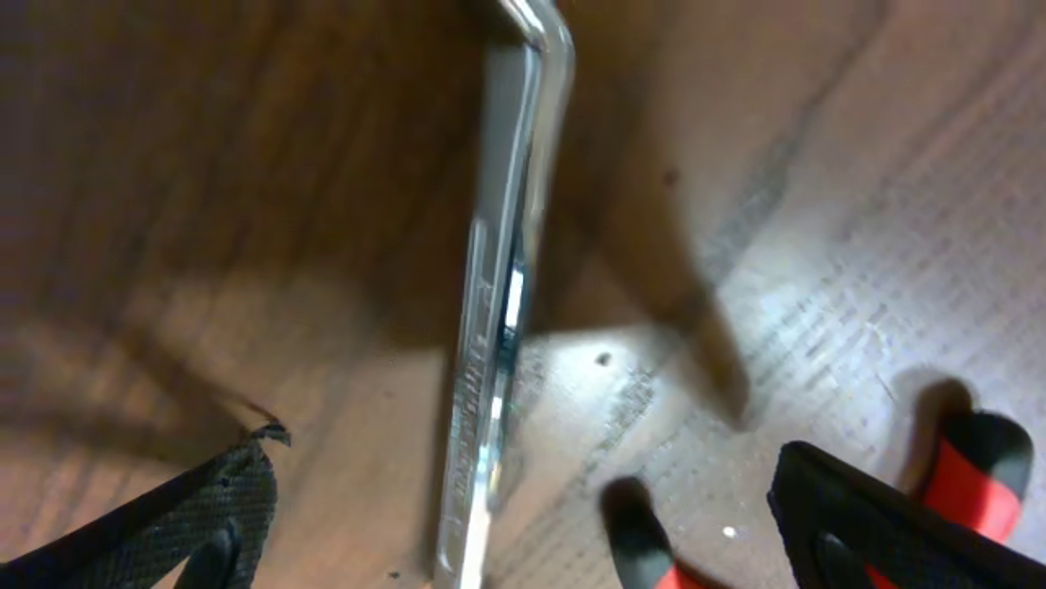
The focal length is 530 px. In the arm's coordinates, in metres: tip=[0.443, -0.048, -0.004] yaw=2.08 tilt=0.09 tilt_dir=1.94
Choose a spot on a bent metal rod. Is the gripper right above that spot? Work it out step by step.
Bent metal rod: at (499, 295)
Where the gripper would land: (513, 457)
Error right in the picture ≈ -0.003 m
Error up in the picture ≈ 0.036 m
Picture right, in the arm's axes = (cos(yaw), sin(yaw)) = (cos(2.08), sin(2.08)) = (-0.487, 0.873)
Picture up, in the arm's axes = (-sin(yaw), cos(yaw)) = (-0.873, -0.487)
Move = error right × picture right + error up × picture up = -0.003 × (-0.487, 0.873) + 0.036 × (-0.873, -0.487) = (-0.030, -0.020) m
Target = tip + move = (0.443, -0.048) + (-0.030, -0.020) = (0.413, -0.068) m
Distance to move = √((-0.030)² + (-0.020)²) = 0.036 m
Lined up (within 0.02 m)? 0.036 ≥ 0.02, so no
